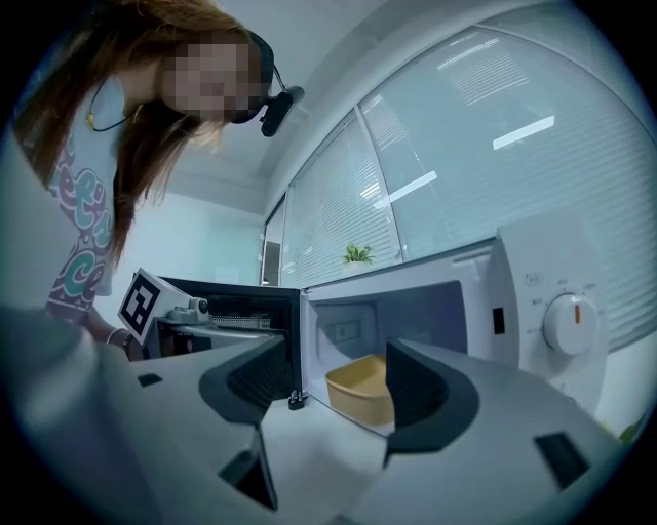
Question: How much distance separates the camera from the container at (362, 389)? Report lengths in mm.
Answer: Approx. 221 millimeters

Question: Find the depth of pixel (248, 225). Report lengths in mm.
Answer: Approx. 2115 millimeters

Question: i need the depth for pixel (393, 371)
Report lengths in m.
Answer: Approx. 0.078 meters

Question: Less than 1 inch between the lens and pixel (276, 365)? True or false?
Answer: False

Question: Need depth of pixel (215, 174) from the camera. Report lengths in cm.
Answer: Approx. 195.7 centimeters

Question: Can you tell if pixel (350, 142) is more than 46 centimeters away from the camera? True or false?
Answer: True

